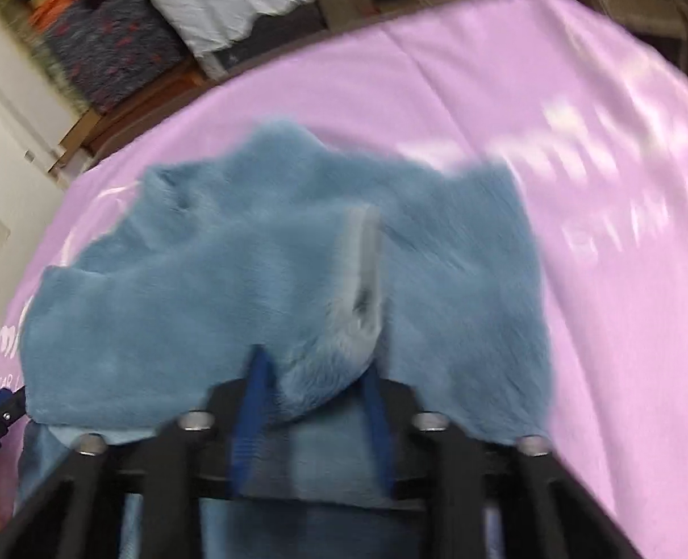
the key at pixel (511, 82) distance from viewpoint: Not in view.
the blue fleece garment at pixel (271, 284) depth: 0.15 metres.
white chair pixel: Can't see any white chair.
